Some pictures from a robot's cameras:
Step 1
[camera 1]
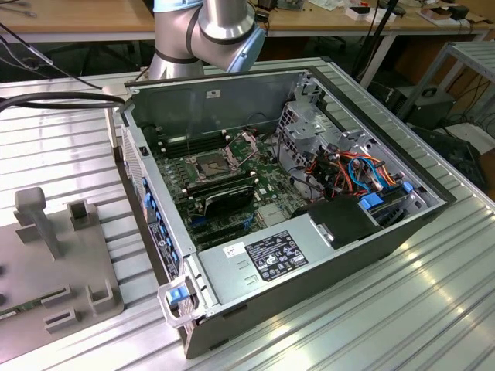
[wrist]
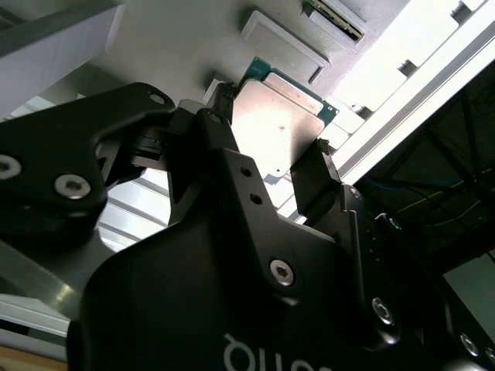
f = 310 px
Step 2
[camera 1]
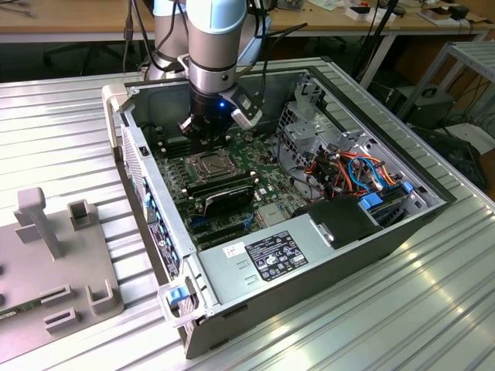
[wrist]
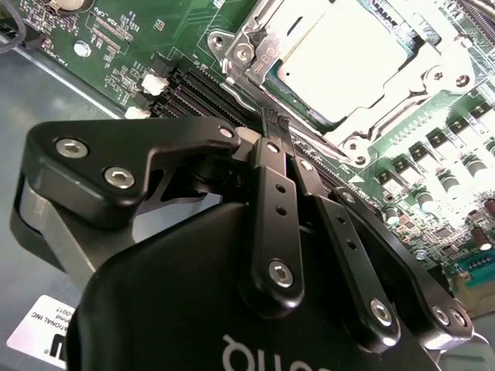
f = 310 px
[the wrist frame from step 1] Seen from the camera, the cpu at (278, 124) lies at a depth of 14.5 cm.
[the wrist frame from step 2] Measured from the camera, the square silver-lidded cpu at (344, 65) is 13.2 cm away.
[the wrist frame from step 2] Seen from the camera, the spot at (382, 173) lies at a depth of 17.0 cm.
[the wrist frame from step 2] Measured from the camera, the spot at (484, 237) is 17.6 cm away.
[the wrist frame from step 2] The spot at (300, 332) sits 6.7 cm from the camera.
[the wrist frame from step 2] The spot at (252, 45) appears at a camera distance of 13.5 cm.
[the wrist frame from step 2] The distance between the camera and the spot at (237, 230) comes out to 8.5 cm.
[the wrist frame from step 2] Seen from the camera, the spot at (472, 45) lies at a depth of 12.6 cm.
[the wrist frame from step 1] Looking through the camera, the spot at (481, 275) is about 101.2 cm away.
